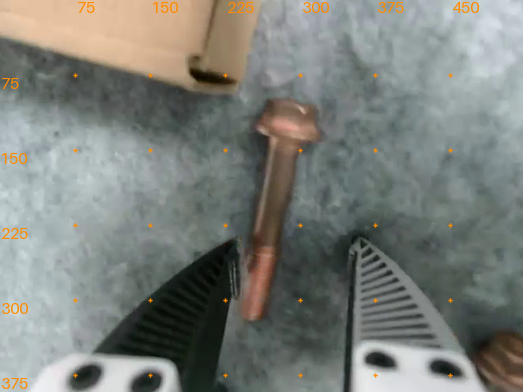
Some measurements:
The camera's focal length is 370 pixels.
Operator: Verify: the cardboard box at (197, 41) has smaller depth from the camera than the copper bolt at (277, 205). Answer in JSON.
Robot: {"value": true}
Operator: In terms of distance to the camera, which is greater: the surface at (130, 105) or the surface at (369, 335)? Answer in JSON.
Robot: {"value": "surface at (130, 105)"}
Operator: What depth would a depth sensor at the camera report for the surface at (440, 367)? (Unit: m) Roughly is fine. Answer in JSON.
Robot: {"value_m": 0.07}
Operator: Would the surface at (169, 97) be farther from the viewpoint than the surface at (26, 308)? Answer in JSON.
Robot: {"value": false}
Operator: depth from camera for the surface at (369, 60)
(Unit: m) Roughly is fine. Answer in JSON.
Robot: {"value_m": 0.10}
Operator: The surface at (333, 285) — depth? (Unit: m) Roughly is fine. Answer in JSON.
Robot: {"value_m": 0.12}
